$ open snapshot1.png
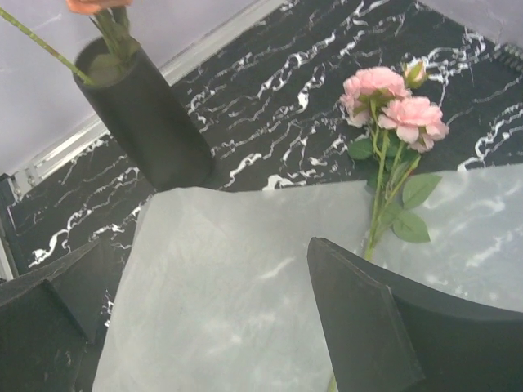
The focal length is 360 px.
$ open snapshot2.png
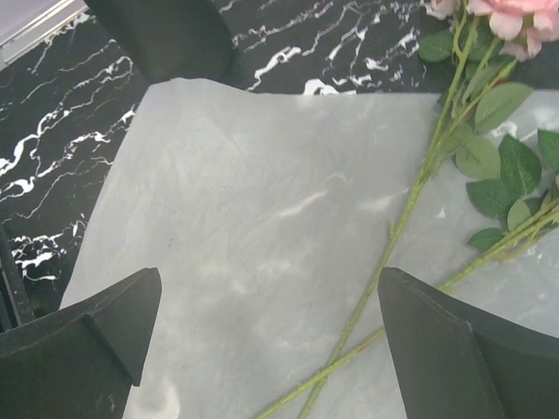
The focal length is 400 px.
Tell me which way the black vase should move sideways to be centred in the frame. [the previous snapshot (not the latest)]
right

